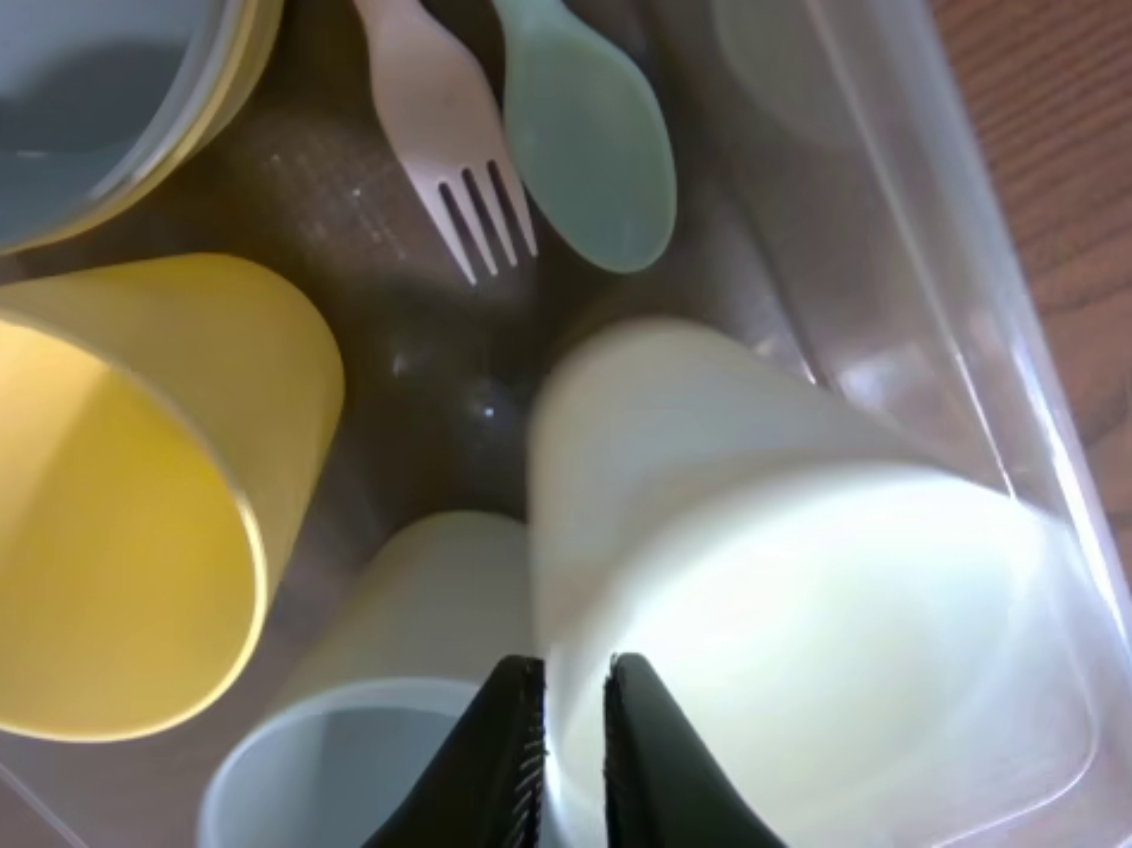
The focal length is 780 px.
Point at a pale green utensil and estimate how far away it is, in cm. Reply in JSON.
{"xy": [585, 125], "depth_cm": 17.5}
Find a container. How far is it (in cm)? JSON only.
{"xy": [840, 260], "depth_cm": 18.6}
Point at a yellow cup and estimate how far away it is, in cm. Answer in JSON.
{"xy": [60, 432], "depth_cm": 16.0}
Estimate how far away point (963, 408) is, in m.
0.199
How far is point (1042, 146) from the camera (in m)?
0.176
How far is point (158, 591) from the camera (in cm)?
15.0
